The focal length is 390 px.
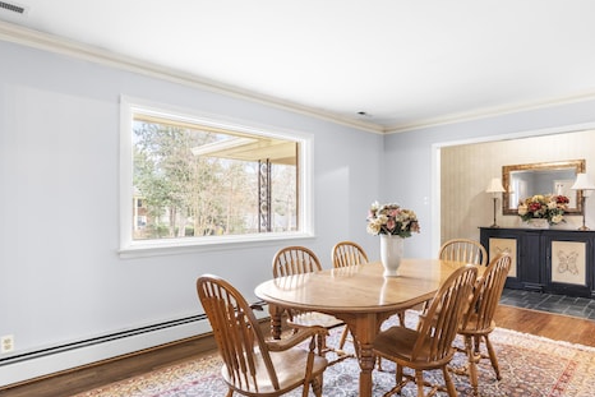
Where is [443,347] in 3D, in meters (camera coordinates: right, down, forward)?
(0.76, 0.77, 1.96)

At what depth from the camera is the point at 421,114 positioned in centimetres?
504

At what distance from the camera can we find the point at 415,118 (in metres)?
5.26

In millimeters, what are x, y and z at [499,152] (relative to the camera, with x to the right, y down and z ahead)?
(3163, -713, 5971)

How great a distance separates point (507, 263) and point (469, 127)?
2797mm

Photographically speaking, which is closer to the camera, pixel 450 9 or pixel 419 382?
pixel 419 382

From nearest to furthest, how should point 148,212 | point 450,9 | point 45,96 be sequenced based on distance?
point 450,9 → point 45,96 → point 148,212

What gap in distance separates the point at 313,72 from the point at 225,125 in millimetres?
1057

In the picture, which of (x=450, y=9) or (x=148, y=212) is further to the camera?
(x=148, y=212)

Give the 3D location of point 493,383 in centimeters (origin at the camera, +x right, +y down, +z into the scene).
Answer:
(133, 125, 254)

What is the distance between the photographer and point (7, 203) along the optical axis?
2.74 m

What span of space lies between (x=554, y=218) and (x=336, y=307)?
4.75m

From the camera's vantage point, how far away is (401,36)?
2.83 meters

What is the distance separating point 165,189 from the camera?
3670mm

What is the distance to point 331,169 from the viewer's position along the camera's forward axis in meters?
5.06

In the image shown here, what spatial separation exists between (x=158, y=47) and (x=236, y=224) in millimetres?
1873

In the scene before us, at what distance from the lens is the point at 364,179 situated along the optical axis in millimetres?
5504

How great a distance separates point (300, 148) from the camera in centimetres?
485

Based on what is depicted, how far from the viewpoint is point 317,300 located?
1.99m

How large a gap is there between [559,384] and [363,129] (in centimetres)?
383

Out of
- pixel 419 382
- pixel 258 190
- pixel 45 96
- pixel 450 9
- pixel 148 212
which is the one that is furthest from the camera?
pixel 258 190

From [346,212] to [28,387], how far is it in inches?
146

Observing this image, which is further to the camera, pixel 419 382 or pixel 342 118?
pixel 342 118
